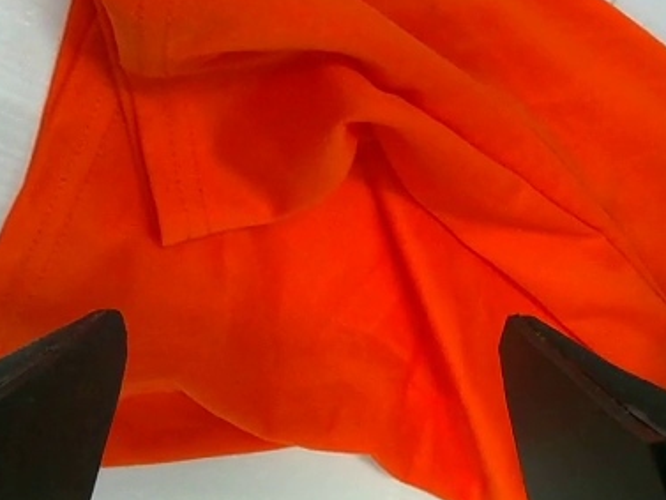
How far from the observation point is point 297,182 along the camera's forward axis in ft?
0.750

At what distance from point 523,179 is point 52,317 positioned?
0.179 meters

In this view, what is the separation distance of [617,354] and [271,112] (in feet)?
0.780

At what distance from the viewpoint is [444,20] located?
0.866 feet

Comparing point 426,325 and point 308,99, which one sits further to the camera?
point 426,325

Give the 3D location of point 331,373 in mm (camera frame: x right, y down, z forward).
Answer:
(-1, 49, 275)

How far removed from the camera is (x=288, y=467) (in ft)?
0.949

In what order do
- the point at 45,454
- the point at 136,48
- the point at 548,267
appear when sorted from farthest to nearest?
the point at 548,267, the point at 136,48, the point at 45,454

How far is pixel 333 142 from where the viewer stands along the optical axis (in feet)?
0.705

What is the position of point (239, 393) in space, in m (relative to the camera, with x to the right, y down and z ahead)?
(-0.034, 0.053, 0.254)

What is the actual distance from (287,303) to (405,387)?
0.075m

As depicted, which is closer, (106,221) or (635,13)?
(106,221)

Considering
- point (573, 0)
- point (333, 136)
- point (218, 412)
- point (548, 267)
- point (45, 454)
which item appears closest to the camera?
point (45, 454)

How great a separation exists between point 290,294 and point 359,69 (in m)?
0.089

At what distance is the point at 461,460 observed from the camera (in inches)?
12.62

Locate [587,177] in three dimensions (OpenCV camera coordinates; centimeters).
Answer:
(11.9, -3.4, 32.1)

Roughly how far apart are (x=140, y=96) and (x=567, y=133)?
192 mm

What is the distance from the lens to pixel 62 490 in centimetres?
11.8

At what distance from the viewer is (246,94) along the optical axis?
225 mm

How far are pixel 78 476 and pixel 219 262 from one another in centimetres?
12.2

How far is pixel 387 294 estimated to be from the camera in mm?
284

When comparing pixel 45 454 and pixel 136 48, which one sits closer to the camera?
pixel 45 454

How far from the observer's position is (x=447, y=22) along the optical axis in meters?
0.265
